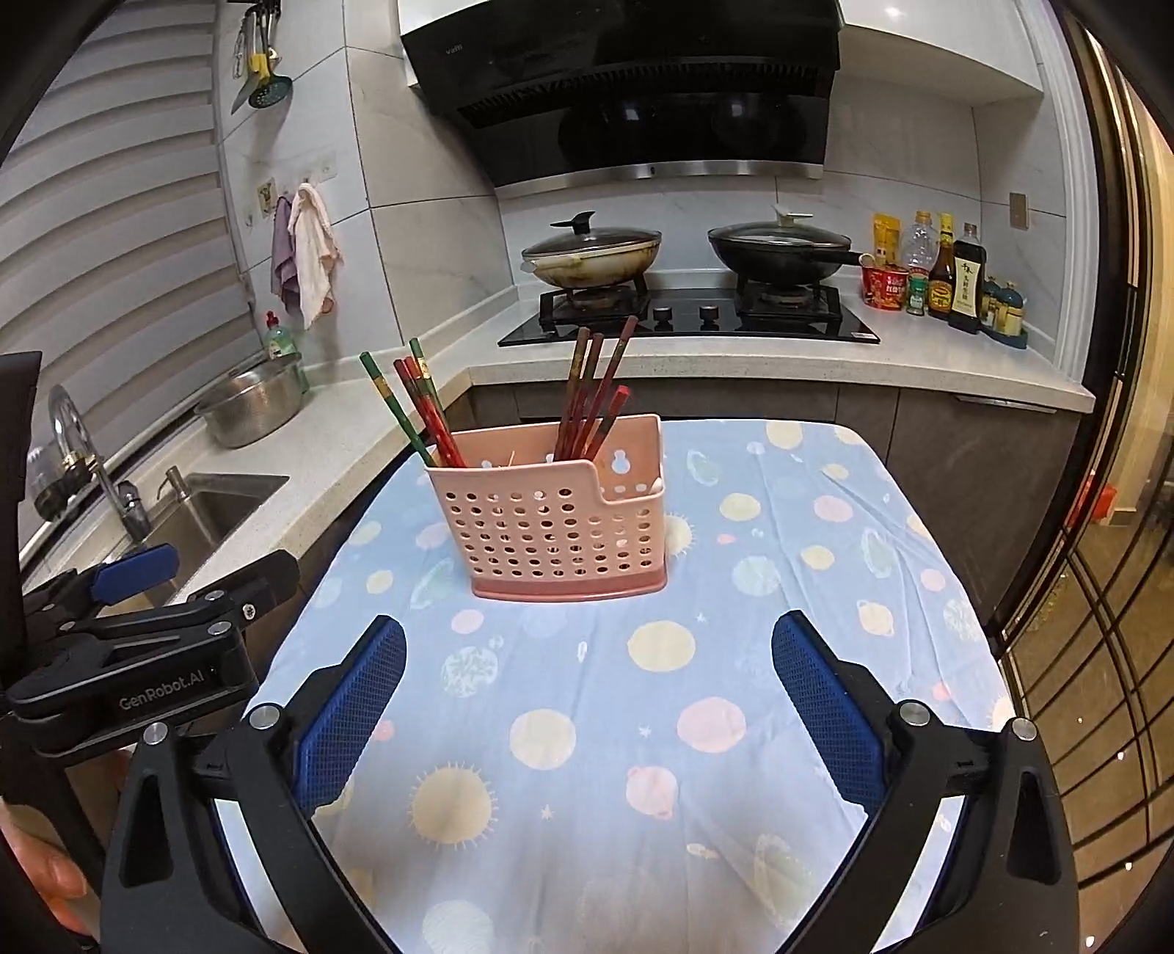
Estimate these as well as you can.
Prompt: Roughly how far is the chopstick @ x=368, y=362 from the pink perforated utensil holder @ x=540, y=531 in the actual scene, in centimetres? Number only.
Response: 18.7

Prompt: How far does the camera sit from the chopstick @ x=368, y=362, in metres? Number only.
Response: 0.294

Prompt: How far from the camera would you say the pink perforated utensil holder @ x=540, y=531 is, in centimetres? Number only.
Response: 36.1

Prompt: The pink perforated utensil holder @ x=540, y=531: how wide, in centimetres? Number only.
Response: 17.7

